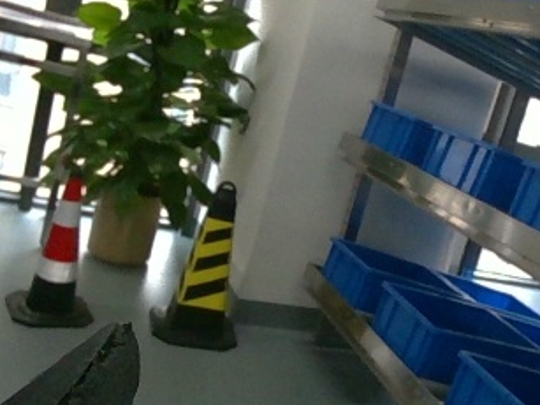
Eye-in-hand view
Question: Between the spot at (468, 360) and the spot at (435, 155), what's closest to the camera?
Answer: The spot at (468, 360)

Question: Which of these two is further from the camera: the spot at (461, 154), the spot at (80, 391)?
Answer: The spot at (461, 154)

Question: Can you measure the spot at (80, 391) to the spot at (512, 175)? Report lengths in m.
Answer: Approximately 2.02 meters

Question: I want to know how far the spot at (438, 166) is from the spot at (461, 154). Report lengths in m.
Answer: Approximately 0.12 meters

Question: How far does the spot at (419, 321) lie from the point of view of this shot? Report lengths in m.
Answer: Approximately 2.20 meters

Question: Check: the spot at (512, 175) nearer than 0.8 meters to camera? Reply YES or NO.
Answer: NO

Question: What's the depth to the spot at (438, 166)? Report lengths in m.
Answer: Approximately 2.26 meters

